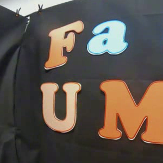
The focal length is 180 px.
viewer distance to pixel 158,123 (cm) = 63.9
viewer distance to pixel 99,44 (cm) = 89.7
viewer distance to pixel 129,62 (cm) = 78.1
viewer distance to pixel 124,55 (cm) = 80.5
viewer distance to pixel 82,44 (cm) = 95.3
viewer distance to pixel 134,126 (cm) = 68.9
